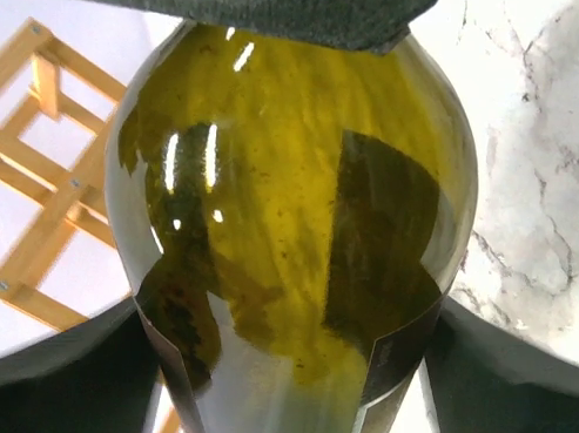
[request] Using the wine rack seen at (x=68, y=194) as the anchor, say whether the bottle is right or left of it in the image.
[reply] Right.
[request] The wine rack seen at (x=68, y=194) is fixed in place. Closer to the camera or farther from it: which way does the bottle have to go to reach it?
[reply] Farther.
